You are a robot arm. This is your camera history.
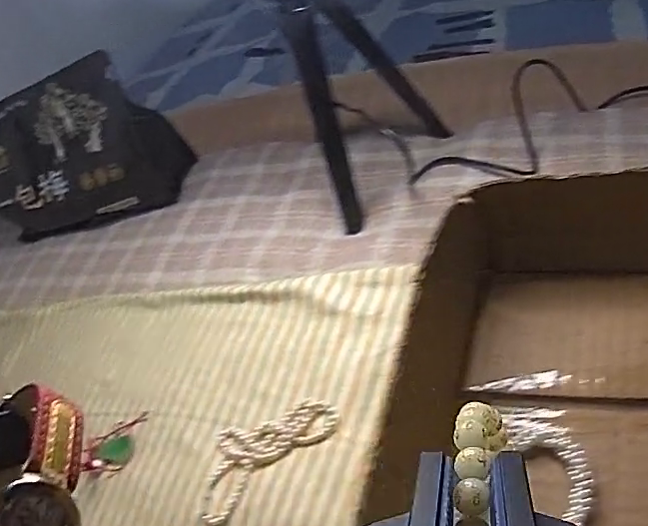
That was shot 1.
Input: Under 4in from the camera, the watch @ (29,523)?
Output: No
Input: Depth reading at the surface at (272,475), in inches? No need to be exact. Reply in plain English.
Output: 12in from the camera.
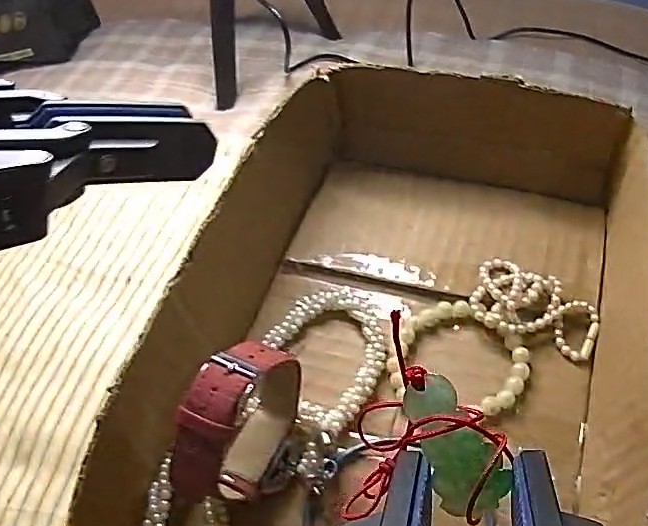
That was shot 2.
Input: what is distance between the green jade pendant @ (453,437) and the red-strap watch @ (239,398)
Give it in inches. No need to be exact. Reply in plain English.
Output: Looks like 4in.
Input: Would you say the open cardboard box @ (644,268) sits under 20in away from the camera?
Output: Yes
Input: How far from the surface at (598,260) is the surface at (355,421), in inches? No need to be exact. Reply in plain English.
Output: My estimate is 5in.
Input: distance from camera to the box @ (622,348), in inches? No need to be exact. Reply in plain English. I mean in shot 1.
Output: 10in.
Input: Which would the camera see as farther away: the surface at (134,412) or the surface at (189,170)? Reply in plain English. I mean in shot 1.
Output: The surface at (189,170).
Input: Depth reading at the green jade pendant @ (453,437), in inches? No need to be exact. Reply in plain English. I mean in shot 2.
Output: The green jade pendant @ (453,437) sits about 5in away.
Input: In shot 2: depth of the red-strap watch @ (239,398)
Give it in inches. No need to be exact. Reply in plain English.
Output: The camera is 8in from the red-strap watch @ (239,398).
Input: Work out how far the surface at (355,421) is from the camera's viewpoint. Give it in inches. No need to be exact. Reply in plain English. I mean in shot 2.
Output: It's about 9in away.
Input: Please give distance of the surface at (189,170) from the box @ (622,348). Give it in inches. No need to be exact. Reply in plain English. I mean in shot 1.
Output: roughly 17in
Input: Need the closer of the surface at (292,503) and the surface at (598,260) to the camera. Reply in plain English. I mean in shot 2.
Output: Going with the surface at (292,503).
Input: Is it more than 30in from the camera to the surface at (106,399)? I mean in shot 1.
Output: No
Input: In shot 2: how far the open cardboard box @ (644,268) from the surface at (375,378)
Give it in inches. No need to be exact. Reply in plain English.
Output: My estimate is 5in.
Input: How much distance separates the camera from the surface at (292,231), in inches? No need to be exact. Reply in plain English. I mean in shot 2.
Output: The surface at (292,231) sits about 12in away.
